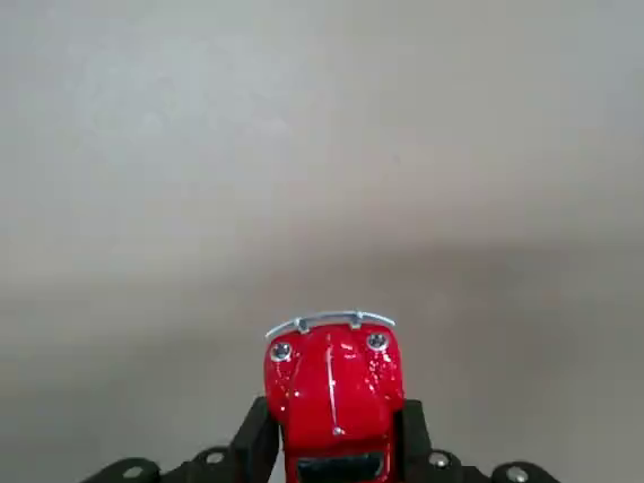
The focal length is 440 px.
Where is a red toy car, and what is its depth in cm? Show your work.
Pixel: (332, 364)
Endpoints: (282, 432), (392, 424)
Apparent size = sqrt((392 - 282)**2 + (432 - 424)**2) = 110 px
Actual size ~ 3.3 cm
Depth = focal length * actual size / apparent size = 440 * 3.3 / 110 = 13.2 cm
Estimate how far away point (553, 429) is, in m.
0.327
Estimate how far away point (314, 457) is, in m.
0.127
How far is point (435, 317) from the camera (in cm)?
30.3
